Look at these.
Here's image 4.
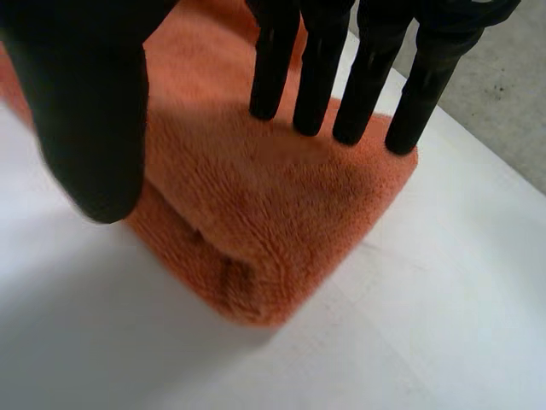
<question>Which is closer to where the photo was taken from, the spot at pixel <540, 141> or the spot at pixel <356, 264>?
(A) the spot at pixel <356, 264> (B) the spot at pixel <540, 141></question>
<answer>A</answer>
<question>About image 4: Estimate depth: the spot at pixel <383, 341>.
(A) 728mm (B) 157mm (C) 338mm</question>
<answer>B</answer>
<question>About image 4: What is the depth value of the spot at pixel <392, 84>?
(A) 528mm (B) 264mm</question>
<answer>A</answer>
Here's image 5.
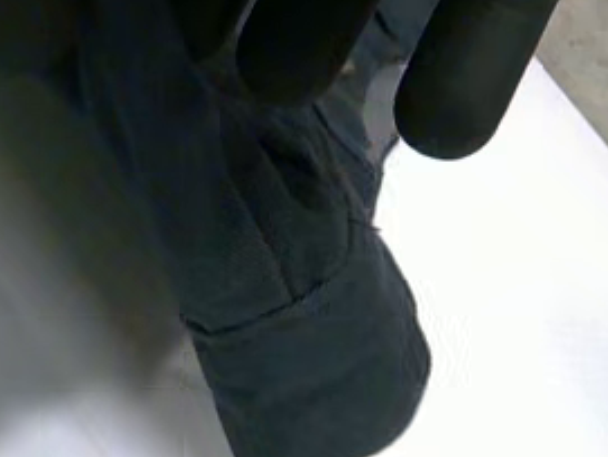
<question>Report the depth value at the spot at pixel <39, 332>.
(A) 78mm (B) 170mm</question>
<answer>B</answer>
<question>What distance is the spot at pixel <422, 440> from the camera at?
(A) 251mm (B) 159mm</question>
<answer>A</answer>
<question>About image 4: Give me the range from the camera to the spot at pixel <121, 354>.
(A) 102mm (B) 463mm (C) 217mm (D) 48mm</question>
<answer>A</answer>
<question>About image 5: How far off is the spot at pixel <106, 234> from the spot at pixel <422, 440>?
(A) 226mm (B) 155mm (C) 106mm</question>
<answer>C</answer>
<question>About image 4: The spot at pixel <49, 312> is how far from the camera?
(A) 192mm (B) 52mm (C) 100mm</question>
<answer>C</answer>
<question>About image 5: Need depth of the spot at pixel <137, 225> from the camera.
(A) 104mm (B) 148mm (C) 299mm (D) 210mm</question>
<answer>D</answer>
